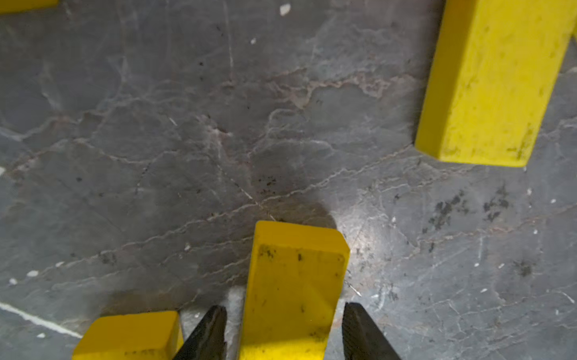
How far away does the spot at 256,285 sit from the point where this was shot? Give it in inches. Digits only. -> 3.1
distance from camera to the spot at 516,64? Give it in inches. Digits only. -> 2.8
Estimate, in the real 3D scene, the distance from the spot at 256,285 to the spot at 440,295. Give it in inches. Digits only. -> 3.1
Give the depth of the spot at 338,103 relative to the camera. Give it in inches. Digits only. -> 3.2
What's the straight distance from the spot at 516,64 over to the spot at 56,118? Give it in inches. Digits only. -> 5.0
